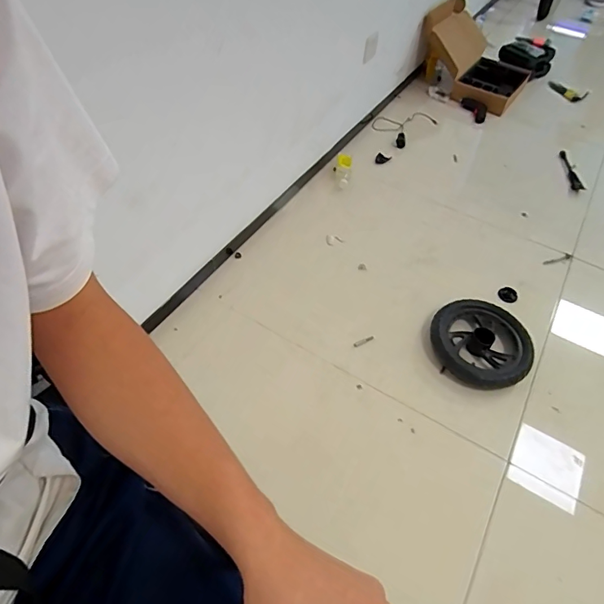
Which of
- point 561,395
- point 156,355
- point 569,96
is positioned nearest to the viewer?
point 156,355

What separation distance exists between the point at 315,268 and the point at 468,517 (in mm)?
780

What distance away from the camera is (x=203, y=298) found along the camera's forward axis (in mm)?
1252

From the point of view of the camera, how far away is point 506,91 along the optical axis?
7.136ft

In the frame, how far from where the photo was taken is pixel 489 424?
1.03 meters

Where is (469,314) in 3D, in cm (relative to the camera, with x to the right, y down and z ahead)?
(47.1, 3.6, 121.9)

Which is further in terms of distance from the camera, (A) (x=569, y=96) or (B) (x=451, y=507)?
(A) (x=569, y=96)

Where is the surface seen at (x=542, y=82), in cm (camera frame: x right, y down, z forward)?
(127.6, -116.2, 229.3)

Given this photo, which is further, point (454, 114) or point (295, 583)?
point (454, 114)

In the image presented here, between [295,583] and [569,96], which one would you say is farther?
[569,96]

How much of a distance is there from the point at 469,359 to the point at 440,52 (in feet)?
4.81

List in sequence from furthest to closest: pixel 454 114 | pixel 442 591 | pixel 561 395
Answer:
1. pixel 454 114
2. pixel 561 395
3. pixel 442 591

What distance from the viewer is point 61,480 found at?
37.9 cm

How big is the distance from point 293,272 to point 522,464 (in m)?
0.79

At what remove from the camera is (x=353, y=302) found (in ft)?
4.20

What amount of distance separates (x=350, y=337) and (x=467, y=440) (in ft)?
1.26

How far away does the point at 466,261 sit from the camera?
4.657 feet

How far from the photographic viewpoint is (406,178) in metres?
1.70

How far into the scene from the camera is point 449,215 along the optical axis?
5.257 feet

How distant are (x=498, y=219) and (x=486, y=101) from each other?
0.75 meters

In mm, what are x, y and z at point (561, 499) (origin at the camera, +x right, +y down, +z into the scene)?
(581, 441, 968)

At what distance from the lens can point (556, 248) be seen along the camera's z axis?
1.47 metres

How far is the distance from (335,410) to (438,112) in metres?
1.57
